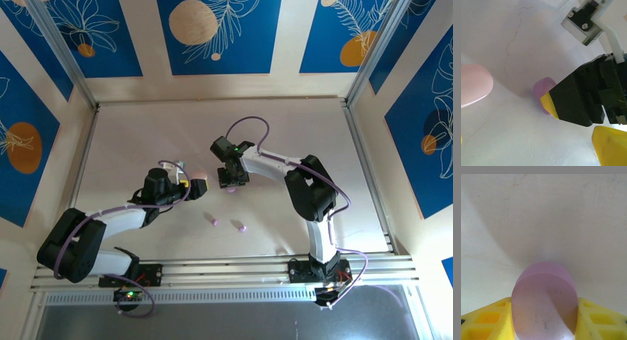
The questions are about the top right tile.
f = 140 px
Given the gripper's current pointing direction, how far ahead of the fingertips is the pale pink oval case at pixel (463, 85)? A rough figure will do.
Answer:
Roughly 5cm.
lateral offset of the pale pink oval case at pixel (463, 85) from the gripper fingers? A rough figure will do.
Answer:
Left 6cm.
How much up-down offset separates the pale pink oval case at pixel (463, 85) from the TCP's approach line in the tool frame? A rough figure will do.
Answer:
Up 1cm.
